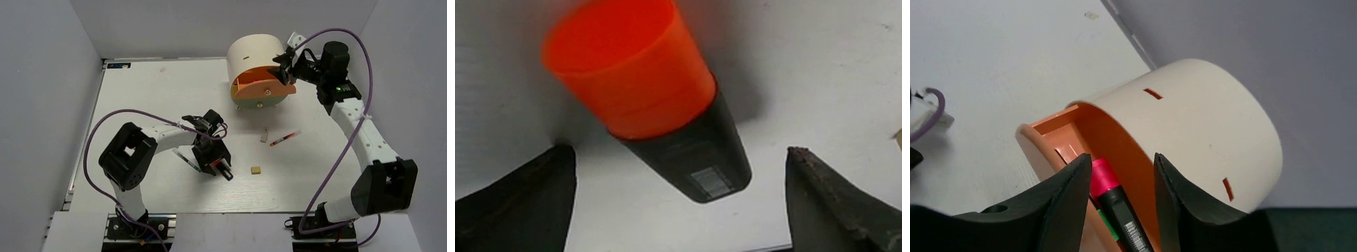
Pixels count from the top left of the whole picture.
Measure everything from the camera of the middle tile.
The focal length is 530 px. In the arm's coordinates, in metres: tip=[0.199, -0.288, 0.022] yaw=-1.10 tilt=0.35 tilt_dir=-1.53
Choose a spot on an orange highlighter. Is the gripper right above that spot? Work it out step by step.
Orange highlighter: pixel (646, 92)
Spot straight below the gripper: (677, 157)
Offset right in the image ~ -0.007 m
Offset up in the image ~ 0.048 m
Image right, in the arm's axes = (cos(yaw), sin(yaw)) = (cos(-1.10), sin(-1.10)) = (0.454, -0.891)
Image up, in the arm's axes = (-sin(yaw), cos(yaw)) = (0.891, 0.454)
Move = offset right * image right + offset up * image up = -0.007 * (0.454, -0.891) + 0.048 * (0.891, 0.454) = (0.040, 0.028) m
Goal = tip + move = (0.199, -0.288) + (0.040, 0.028) = (0.239, -0.260) m
Length of the move = sqrt(0.040**2 + 0.028**2) = 0.049 m
Lined up (within 0.02 m)? 0.049 >= 0.02, so no
